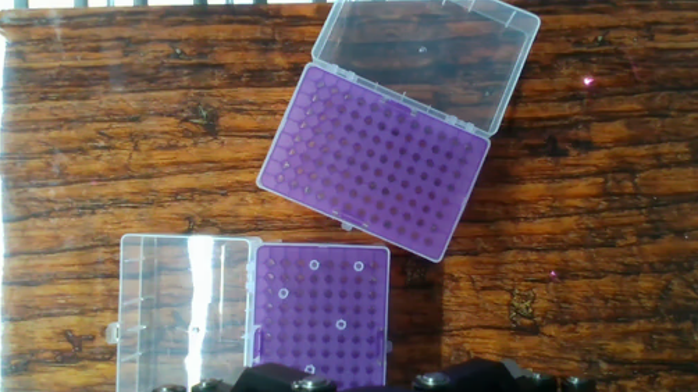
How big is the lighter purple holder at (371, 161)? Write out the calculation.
Physical span: about 12.1 cm
Edges: (281, 124), (465, 202)
Span in the image = sqrt((465 - 281)^2 + (202 - 124)^2) = 200 px
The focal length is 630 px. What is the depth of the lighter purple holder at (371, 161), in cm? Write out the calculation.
Depth = focal length * physical span / span in the image = 630 * 12.1 / 200 = 38.1 cm
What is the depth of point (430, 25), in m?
0.42
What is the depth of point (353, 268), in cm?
37.8
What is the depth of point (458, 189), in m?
0.38
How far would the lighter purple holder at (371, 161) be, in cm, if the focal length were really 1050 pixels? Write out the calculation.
Depth = focal length * physical span / span in the image = 1050 * 12.1 / 200 = 63.5 cm
